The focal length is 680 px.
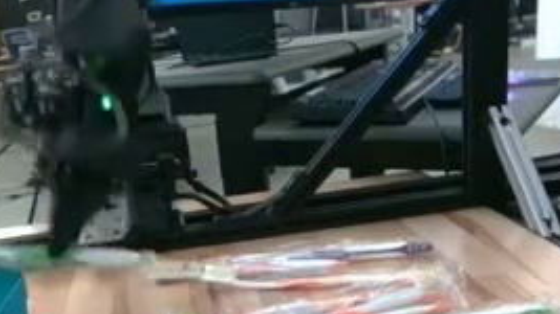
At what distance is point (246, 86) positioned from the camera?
150.2 centimetres

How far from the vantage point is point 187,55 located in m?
1.842

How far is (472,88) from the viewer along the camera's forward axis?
0.866m

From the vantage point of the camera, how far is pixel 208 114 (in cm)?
153.2

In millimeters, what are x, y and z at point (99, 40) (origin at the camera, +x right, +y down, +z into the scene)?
(-133, -85, 498)

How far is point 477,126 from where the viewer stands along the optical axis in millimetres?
880

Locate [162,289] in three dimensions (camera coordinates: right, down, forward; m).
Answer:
(-0.103, 0.117, 0.583)

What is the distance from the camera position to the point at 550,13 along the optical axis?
4.685m

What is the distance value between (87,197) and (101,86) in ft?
0.306

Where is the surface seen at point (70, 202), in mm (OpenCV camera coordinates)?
(-172, 36, 540)

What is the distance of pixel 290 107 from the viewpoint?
58.28 inches

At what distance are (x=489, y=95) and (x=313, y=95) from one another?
0.603 m

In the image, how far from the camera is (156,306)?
54.9cm

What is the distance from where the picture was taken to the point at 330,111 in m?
1.363
